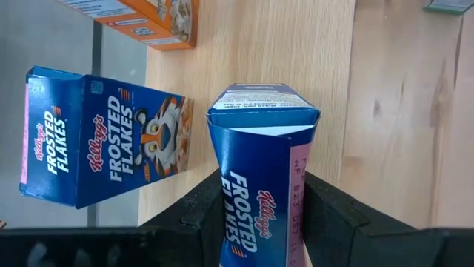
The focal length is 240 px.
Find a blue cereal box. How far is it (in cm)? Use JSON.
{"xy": [107, 129], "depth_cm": 13.8}
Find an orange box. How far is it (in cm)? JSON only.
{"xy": [158, 21], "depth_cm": 17.5}
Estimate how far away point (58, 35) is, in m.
1.559
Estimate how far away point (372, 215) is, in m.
0.063
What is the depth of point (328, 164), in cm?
20.1
